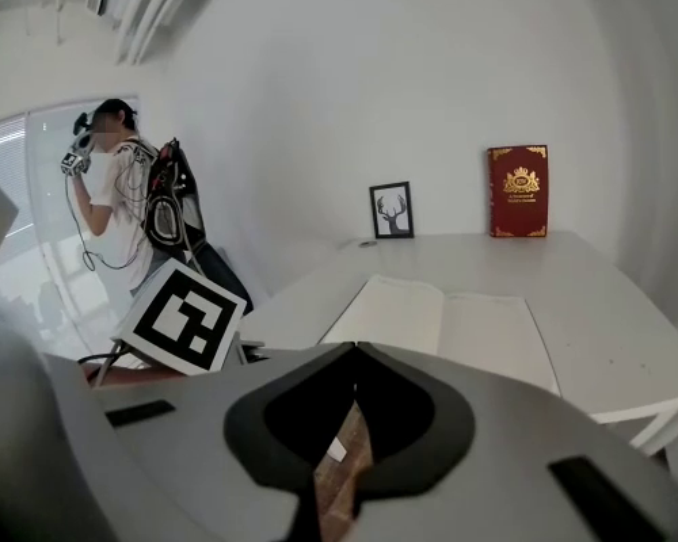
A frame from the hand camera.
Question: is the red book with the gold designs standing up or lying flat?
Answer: it's standing upright at the back of the table.

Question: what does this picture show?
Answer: a gripper faces a white table with an open blank book, a framed deer picture and a red book with gold designs, while a person wearing a backpack stands off to the left.

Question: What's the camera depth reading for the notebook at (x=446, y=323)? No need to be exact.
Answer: 29 cm

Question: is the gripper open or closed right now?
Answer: the gripper looks closed, with its tips touching.

